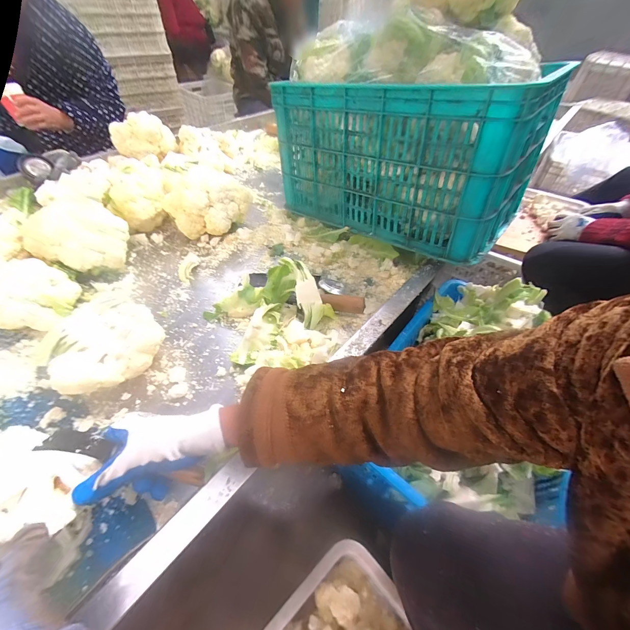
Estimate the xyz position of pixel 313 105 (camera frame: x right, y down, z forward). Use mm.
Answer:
(-3, -414, 574)

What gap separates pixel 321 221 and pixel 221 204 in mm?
237

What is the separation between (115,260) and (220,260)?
0.21 metres

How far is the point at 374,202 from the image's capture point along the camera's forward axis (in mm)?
591

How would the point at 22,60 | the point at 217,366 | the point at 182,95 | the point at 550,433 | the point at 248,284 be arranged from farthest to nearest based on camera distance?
the point at 182,95
the point at 22,60
the point at 248,284
the point at 217,366
the point at 550,433

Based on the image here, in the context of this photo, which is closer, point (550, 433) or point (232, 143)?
point (550, 433)

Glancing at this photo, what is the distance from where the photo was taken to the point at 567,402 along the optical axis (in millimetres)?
192

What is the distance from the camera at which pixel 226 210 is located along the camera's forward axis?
26.59 inches

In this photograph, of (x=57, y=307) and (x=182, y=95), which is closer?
(x=57, y=307)

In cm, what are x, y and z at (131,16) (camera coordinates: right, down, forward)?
(-94.3, -153.9, 149.4)

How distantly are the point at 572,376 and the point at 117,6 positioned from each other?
2.33 m

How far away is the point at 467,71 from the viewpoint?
43.1 cm

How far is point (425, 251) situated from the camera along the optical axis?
57.8 cm

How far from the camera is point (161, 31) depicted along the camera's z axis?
1579 mm

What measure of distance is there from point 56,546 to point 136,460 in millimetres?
146

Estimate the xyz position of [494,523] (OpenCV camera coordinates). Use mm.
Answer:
(196, 228, 318)

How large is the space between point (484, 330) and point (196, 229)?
2.150ft

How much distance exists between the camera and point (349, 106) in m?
0.52

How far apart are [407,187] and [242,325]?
396 mm

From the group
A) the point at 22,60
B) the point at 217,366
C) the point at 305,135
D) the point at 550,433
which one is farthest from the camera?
the point at 22,60

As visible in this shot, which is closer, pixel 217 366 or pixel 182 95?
pixel 217 366

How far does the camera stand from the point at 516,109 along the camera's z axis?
15.04 inches

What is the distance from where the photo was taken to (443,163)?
478 millimetres
